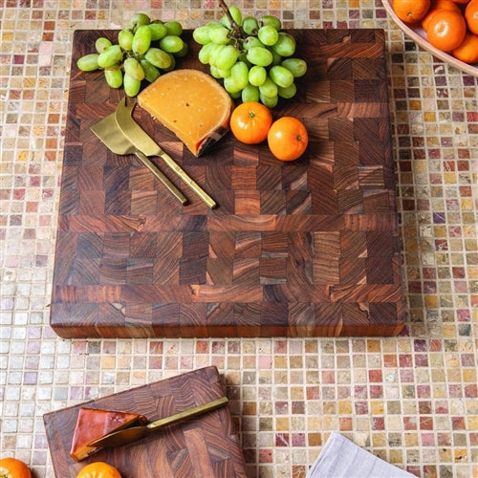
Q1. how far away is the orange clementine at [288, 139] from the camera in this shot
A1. Roughly 149.4 centimetres.

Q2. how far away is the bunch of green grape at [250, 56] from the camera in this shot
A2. Roughly 149.9 centimetres.

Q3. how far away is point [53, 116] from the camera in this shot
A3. Roughly 163.0 centimetres.

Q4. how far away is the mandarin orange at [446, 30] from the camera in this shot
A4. Roughly 151.6 centimetres.

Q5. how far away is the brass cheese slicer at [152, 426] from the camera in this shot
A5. Roughly 144.5 centimetres.

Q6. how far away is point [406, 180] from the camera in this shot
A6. Roughly 159.4 centimetres.

